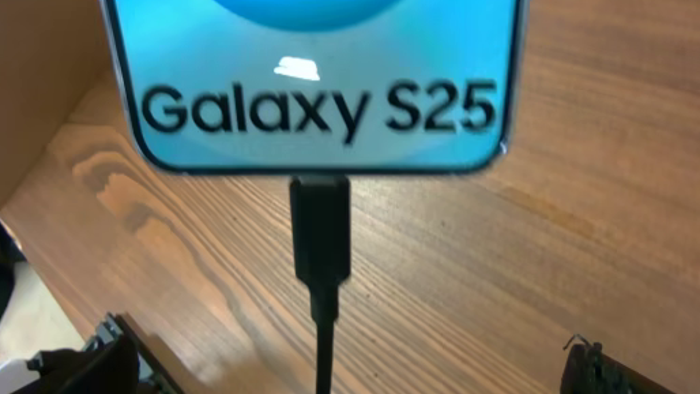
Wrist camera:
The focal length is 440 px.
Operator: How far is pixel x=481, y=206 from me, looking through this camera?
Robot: Measured from the camera, pixel x=481, y=206 is 42.2 centimetres away.
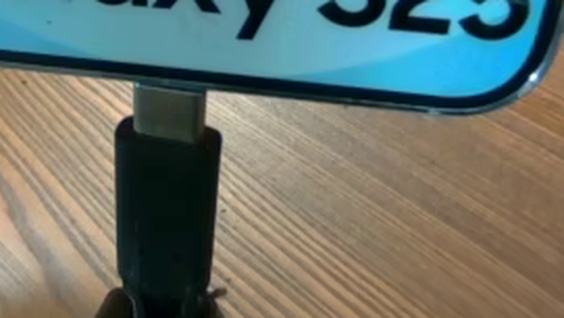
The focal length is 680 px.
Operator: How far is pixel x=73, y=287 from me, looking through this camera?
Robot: Measured from the camera, pixel x=73, y=287 is 45.1 centimetres away.
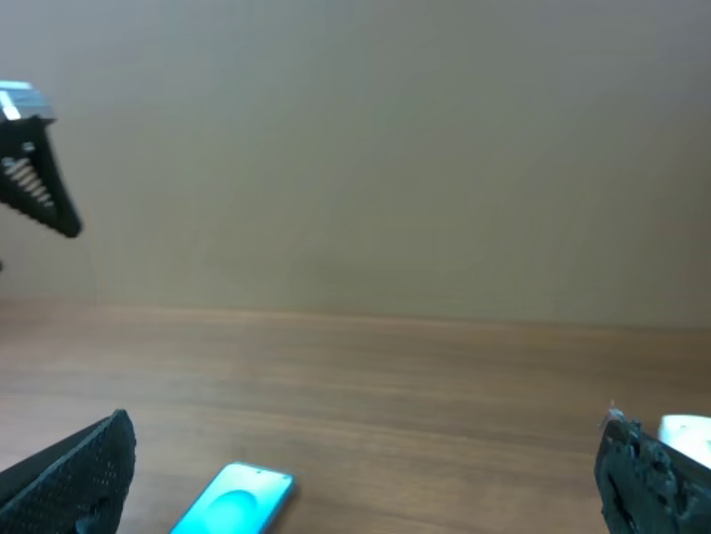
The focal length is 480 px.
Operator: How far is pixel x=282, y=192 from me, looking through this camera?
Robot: Measured from the camera, pixel x=282, y=192 is 66.6 centimetres away.
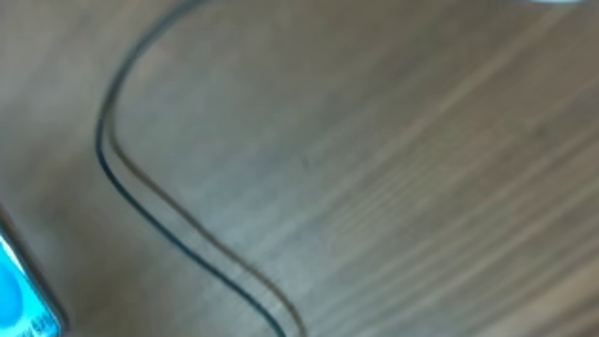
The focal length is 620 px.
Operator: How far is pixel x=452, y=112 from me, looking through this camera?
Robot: Measured from the camera, pixel x=452, y=112 is 30.6 centimetres away.
